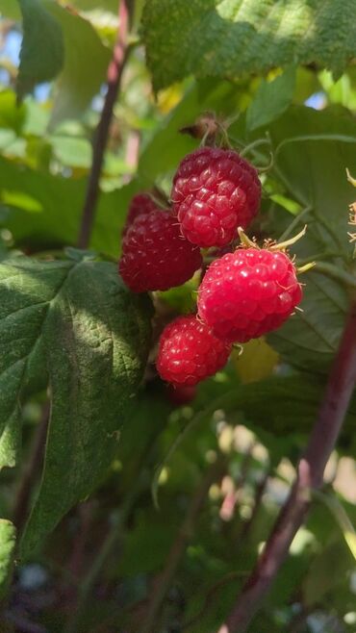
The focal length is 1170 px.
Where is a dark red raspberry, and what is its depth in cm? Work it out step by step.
Location: (248, 293)
Edge pixels: (202, 318), (294, 267)
Apparent span = √((294 - 202)² + (318 - 267)²) = 105 px
Real span ≈ 2.1 cm
Depth = focal length · real span / apparent span = 1170 · 2.1 / 105 = 23.4 cm
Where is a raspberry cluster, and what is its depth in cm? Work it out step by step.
Location: (227, 280)
Edge pixels: (198, 149), (216, 370)
Apparent span = √((216 - 198)² + (370 - 149)²) = 222 px
Real span ≈ 4.6 cm
Depth = focal length · real span / apparent span = 1170 · 4.6 / 222 = 24.2 cm
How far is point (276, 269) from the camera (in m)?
0.23
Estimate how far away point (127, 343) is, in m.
0.25
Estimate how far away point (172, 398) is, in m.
0.34
